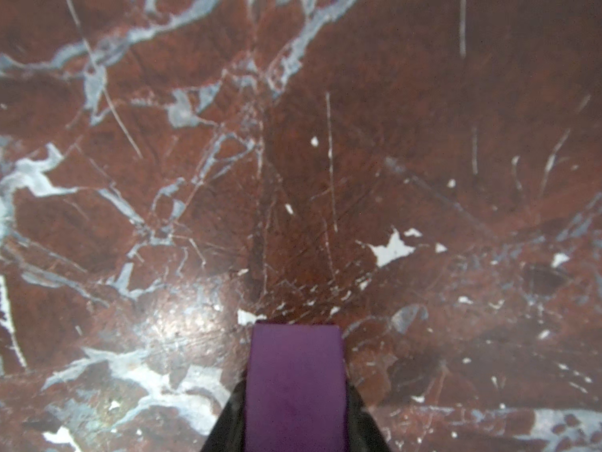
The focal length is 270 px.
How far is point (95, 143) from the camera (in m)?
0.075
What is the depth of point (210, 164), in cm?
7.6
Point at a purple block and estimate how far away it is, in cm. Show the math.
Pixel: (297, 437)
Edge pixels: (245, 400), (346, 400)
Span in the image = 346 - 245 = 101 px
Real span ≈ 2.9 cm
Distance = focal length · real span / span in the image = 270 · 2.9 / 101 = 7.8 cm
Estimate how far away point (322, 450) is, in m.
0.072
